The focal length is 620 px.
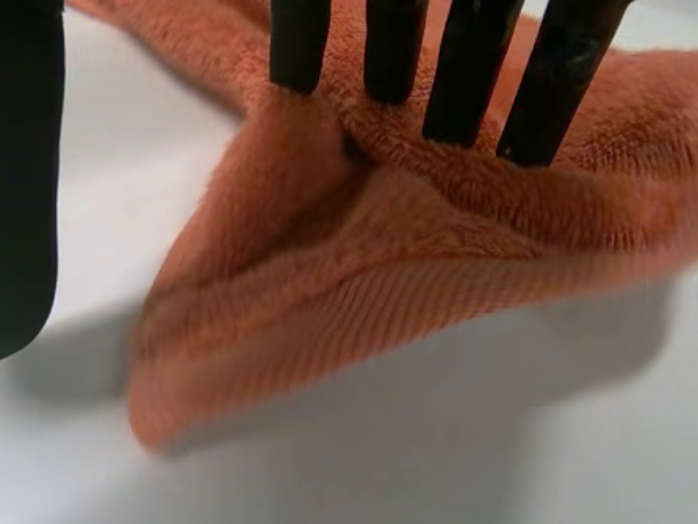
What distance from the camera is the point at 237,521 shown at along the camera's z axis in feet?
0.76

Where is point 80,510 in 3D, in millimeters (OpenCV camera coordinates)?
(-104, 97, 228)

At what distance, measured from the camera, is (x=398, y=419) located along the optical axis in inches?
10.59

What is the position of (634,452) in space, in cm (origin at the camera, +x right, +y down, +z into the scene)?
(12.1, 8.2, 27.3)

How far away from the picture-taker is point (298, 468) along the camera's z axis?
9.81 inches

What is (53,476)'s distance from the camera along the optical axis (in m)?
0.23

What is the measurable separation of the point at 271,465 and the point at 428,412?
0.07 meters

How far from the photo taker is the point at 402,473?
25.4 cm

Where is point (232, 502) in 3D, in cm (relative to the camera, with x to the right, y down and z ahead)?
(-4.6, 9.5, 23.7)

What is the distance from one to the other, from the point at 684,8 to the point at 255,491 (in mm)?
609

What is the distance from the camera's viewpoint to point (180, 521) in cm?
23.0

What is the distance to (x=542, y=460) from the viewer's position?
26.5 cm

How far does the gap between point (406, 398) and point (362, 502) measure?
0.170 feet

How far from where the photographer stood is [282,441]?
0.839ft

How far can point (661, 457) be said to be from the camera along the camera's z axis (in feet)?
0.90
